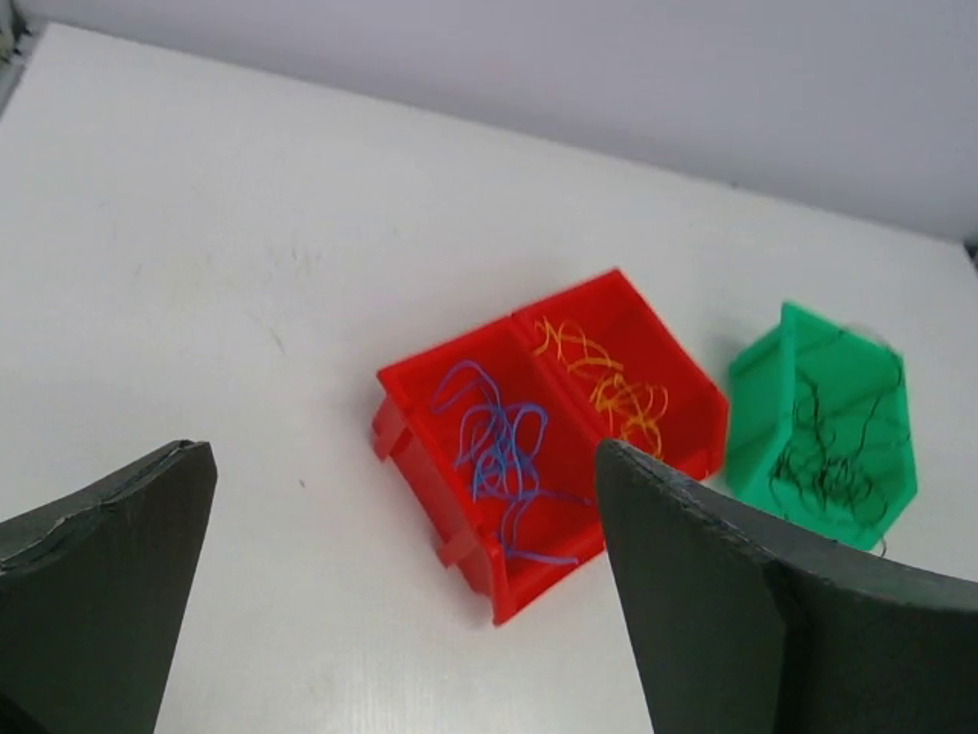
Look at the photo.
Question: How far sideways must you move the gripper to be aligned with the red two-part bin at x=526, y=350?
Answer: Right by 87 mm.

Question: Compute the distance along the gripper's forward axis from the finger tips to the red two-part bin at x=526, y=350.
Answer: ~244 mm.

